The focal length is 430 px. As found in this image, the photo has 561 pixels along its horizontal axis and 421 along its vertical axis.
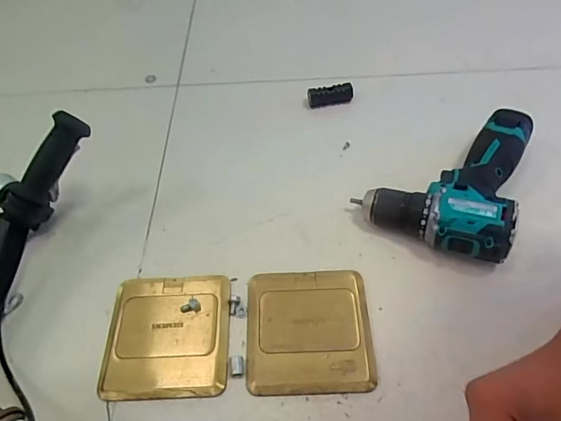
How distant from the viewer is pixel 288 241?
482mm

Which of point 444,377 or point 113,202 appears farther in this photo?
point 113,202

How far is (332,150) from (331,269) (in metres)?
0.178

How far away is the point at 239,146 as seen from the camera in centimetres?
58.7

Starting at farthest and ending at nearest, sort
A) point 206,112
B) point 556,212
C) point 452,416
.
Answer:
point 206,112 → point 556,212 → point 452,416

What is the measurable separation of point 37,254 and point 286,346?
0.996ft

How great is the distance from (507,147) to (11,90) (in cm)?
70.1

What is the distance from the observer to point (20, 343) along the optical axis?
42.6 centimetres

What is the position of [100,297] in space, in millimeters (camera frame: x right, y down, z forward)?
(-188, 91, 452)

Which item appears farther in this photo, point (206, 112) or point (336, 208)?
point (206, 112)

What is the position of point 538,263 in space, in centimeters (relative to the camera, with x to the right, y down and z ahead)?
(26.9, 5.5, 45.0)

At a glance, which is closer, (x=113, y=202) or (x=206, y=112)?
(x=113, y=202)

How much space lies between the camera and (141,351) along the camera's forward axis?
0.410 meters

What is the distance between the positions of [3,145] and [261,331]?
1.682 ft

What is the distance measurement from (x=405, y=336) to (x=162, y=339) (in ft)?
0.766

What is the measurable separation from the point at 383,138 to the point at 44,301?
449 millimetres

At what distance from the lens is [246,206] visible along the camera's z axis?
1.703 ft

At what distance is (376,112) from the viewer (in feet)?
1.984

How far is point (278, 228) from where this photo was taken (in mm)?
497

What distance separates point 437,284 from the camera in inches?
17.48

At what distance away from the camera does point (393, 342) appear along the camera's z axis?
41.0 centimetres

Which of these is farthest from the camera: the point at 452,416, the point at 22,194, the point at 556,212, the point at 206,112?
the point at 206,112

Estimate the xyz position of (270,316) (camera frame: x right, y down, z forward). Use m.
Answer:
(-0.009, 0.103, 0.422)
